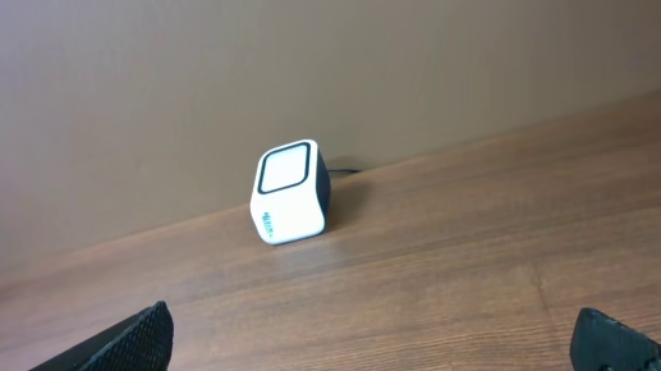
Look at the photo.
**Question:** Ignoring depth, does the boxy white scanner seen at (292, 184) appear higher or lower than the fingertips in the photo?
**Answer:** higher

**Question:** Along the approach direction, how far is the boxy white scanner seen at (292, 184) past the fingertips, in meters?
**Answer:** 0.39

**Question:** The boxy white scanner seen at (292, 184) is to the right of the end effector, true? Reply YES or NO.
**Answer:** NO

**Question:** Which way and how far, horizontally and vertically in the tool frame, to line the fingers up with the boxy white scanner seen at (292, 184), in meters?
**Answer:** left by 0.10, down by 0.15

